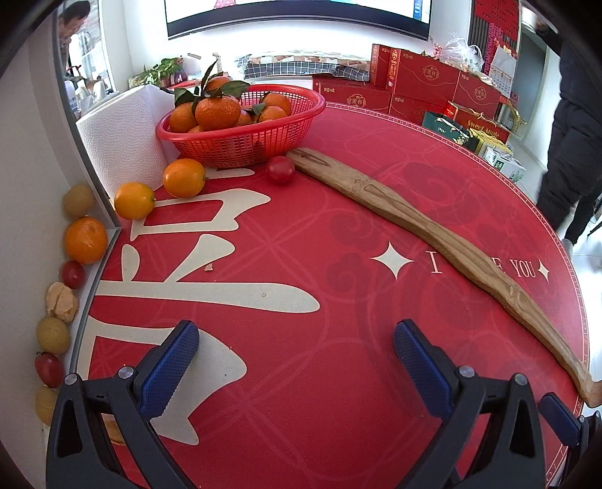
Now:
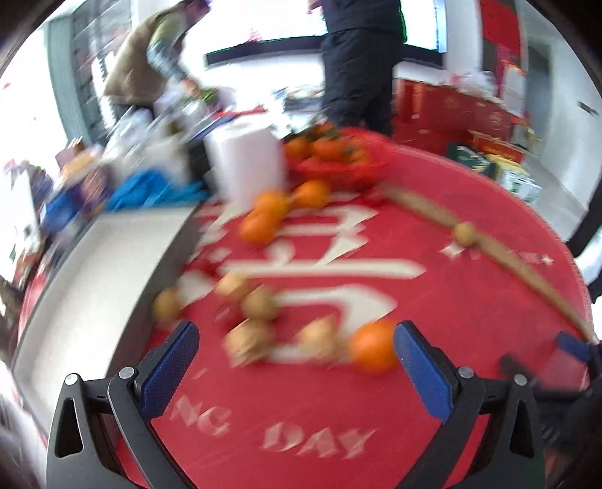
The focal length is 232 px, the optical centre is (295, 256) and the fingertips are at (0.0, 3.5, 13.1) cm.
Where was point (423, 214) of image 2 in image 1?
[356, 197]
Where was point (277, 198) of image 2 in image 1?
[134, 187]
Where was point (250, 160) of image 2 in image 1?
[116, 139]
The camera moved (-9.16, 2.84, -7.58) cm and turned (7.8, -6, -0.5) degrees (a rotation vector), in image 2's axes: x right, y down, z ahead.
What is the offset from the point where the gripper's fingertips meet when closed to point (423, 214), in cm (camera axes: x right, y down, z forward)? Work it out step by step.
Same point in image 1: (356, 197)
Lens distortion: too large to triangulate
Depth ≈ 24.3 cm
Right of the camera ≈ 15.3 cm
Down from the camera ≈ -5.0 cm
From the fingertips = (right, down, depth) - fingertips = (15.3, -5.0, 24.3) - (0.0, 3.5, 13.1) = (15.3, -8.5, 11.2) cm
Between the fingers? no
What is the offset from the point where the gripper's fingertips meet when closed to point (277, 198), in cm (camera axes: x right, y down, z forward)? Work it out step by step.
Same point in image 1: (134, 187)
Lens distortion: too large to triangulate
Depth ≈ 24.0 cm
Right of the camera ≈ -1.9 cm
Down from the camera ≈ -6.2 cm
From the fingertips = (right, down, depth) - fingertips = (-1.9, -6.2, 24.0) - (0.0, 3.5, 13.1) = (-1.9, -9.7, 10.9) cm
Between the fingers? no
